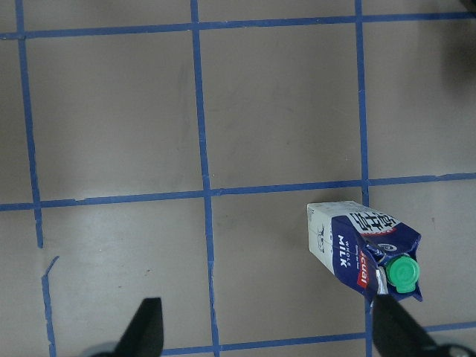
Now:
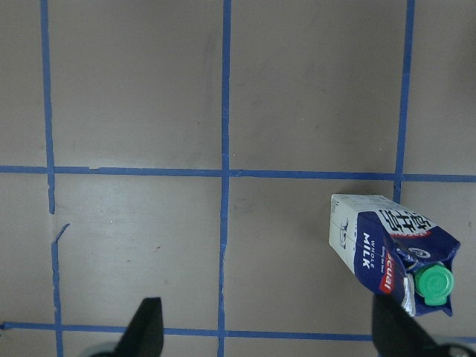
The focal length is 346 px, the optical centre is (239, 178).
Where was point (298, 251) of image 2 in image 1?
[282, 260]
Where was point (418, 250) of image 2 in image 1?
[386, 245]
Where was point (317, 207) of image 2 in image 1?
[295, 217]
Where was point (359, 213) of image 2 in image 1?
[332, 218]
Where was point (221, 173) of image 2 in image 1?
[203, 193]
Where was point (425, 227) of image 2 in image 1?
[391, 224]
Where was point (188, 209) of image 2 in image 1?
[174, 230]
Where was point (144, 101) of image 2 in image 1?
[125, 132]
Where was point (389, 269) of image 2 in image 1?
[363, 265]
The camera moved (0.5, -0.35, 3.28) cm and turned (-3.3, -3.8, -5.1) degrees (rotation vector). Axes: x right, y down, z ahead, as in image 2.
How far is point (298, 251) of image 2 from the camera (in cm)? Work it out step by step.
In image 1: (282, 260)
Lens distortion: small
Without the rotation = (282, 260) rotated by (3.3, 3.8, 5.1) degrees = (298, 244)
Parallax in y = 244 - 251 = -7 px, too small to triangulate
Depth: about 49.4 cm
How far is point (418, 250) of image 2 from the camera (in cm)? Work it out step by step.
In image 1: (386, 245)
Lens distortion: small
Without the rotation = (386, 245) rotated by (3.3, 3.8, 5.1) degrees = (406, 240)
Parallax in x = 406 - 418 = -12 px
Pixels from centre = 406 - 239 = 167 px
Depth = (focal length * move right - pixels from centre * move ahead) / parallax = (346 * 0.5 - 167 * 3.28) / (-12) = (173 - 547.76) / (-12) = -374.76 / (-12) = 31.2 cm
